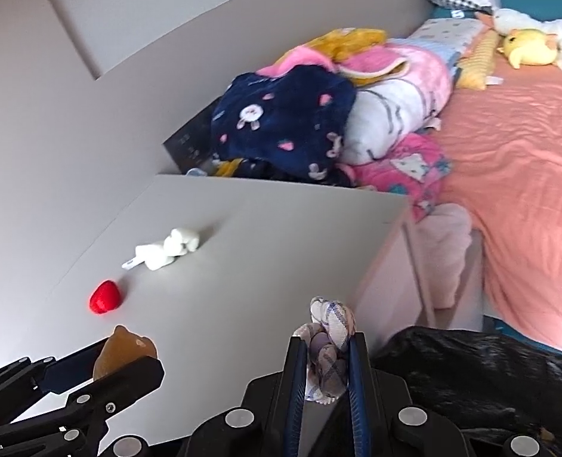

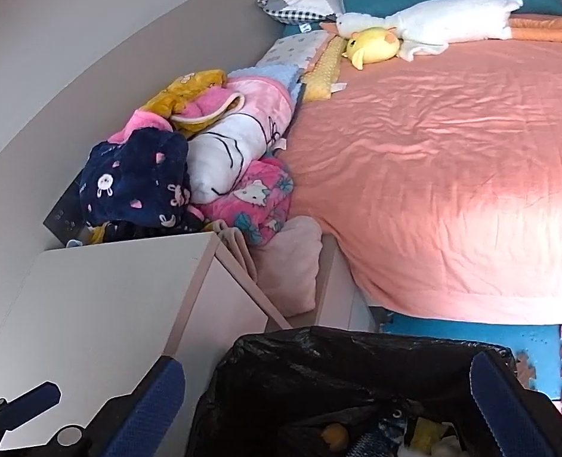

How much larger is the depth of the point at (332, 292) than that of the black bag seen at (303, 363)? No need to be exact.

34 centimetres.

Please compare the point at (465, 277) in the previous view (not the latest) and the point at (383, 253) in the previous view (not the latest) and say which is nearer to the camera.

The point at (383, 253) in the previous view (not the latest).

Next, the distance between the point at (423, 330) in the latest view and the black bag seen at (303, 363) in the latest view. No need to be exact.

68 centimetres.

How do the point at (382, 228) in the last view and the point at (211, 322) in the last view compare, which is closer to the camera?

The point at (211, 322) in the last view.

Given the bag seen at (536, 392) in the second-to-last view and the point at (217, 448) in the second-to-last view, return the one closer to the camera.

The point at (217, 448) in the second-to-last view.

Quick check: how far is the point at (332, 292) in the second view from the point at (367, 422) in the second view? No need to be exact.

33 centimetres.

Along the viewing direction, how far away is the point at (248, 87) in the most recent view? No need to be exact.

94 centimetres.

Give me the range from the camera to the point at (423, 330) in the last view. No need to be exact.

96 centimetres.

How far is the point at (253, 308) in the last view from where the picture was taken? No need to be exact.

50 centimetres.

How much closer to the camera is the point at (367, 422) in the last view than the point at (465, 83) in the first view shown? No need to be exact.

52 centimetres.

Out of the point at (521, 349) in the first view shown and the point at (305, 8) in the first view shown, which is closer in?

The point at (521, 349) in the first view shown.

